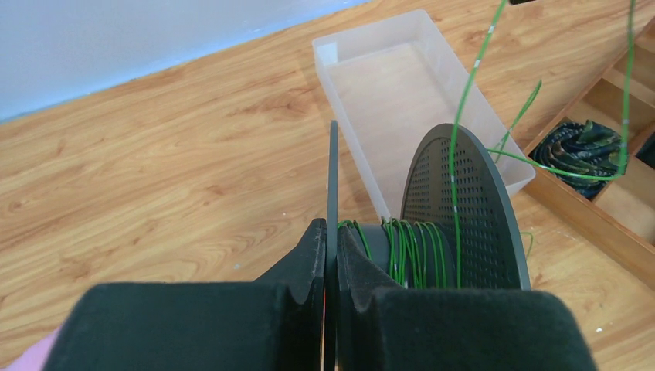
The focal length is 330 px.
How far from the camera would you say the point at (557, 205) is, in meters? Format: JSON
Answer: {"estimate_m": 0.388}
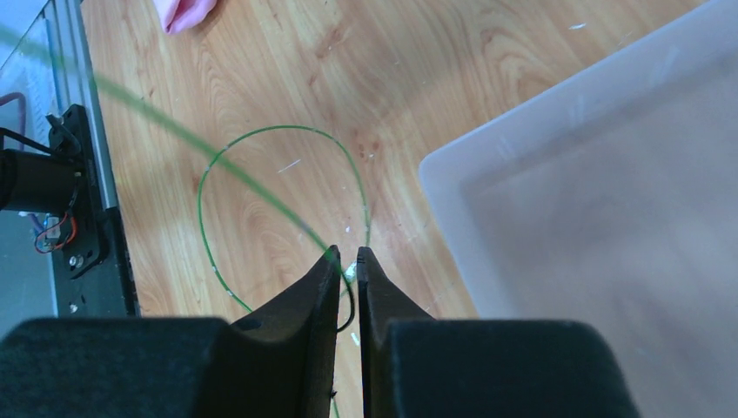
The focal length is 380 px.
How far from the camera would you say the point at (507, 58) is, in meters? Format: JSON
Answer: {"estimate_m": 0.212}
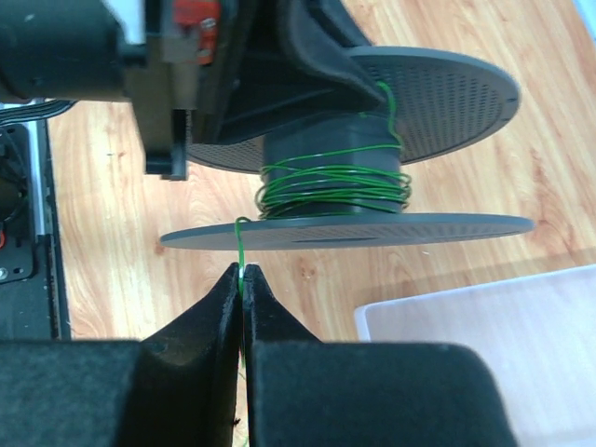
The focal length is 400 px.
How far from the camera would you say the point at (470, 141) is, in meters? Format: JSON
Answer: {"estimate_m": 0.251}
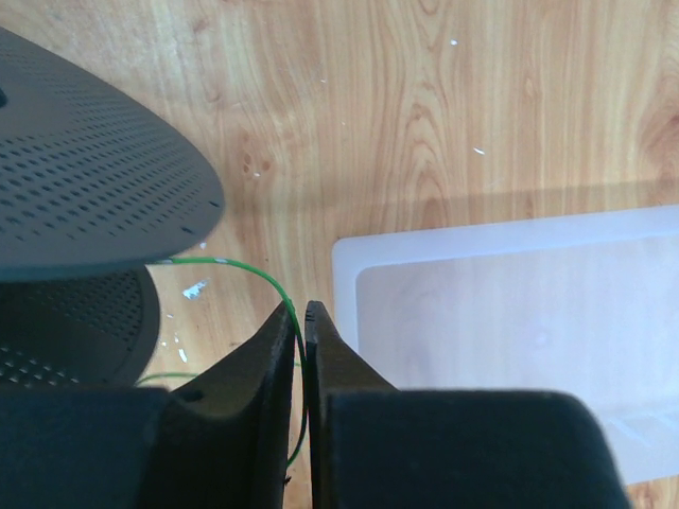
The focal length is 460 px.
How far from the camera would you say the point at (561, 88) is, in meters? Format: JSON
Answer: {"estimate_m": 0.282}
